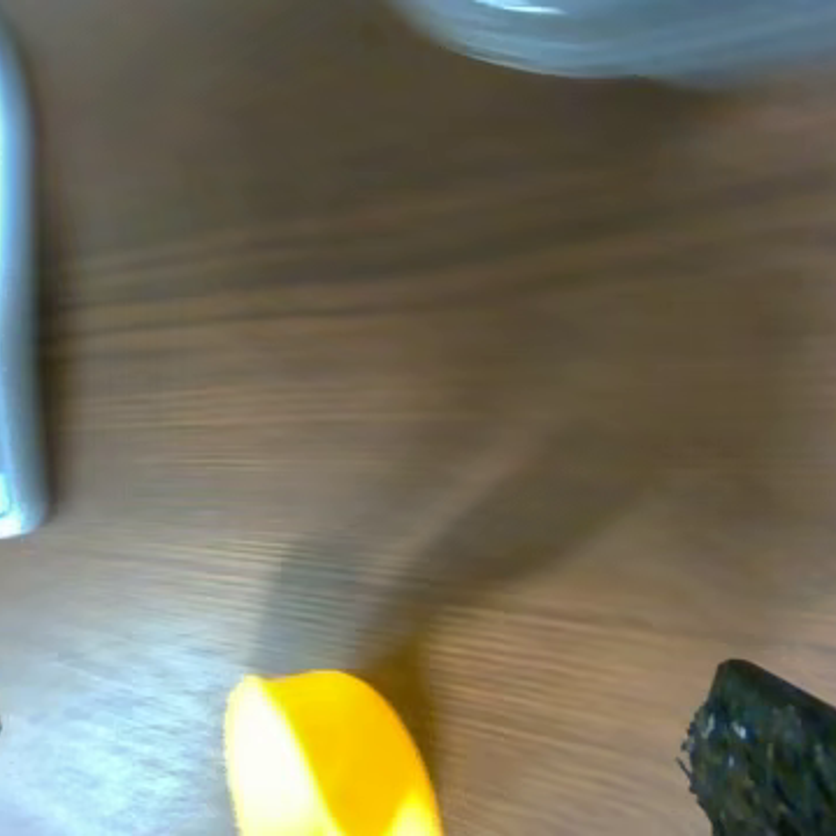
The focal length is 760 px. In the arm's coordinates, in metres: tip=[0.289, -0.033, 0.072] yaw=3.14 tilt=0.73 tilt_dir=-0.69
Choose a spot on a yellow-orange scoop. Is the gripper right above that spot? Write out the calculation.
Yellow-orange scoop: at (326, 774)
Going straight down, the gripper lands at: (572, 580)
Error right in the picture ≈ -0.036 m
Error up in the picture ≈ -0.037 m
Picture right, in the arm's axes = (cos(yaw), sin(yaw)) = (cos(3.14), sin(3.14)) = (-1.000, 0.002)
Picture up, in the arm's axes = (-sin(yaw), cos(yaw)) = (-0.002, -1.000)
Move = error right × picture right + error up × picture up = -0.036 × (-1.000, 0.002) + (-0.037) × (-0.002, -1.000) = (0.036, 0.037) m
Goal = tip + move = (0.289, -0.033) + (0.036, 0.037) = (0.325, 0.004) m
Distance to move = √(0.036² + 0.037²) = 0.052 m
Lined up (within 0.02 m)? 0.052 ≥ 0.02, so no
